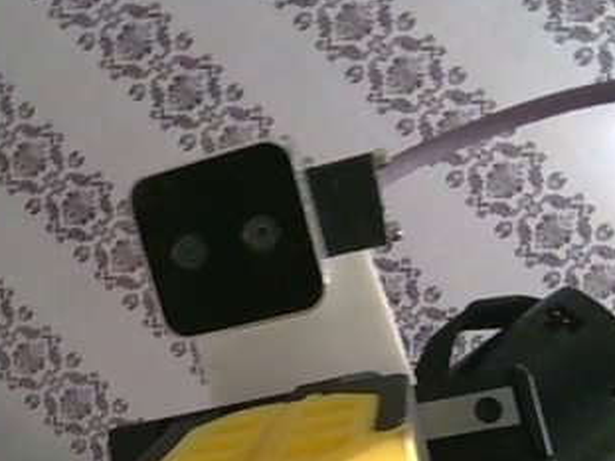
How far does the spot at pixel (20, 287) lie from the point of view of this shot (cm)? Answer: 66.8 cm
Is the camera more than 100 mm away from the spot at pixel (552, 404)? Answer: yes
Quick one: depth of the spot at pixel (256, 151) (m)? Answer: 0.187 m
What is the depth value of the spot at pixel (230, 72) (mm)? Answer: 664 mm
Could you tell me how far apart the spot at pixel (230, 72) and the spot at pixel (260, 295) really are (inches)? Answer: 19.7 in
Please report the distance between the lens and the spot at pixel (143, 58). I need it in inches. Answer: 26.0 in
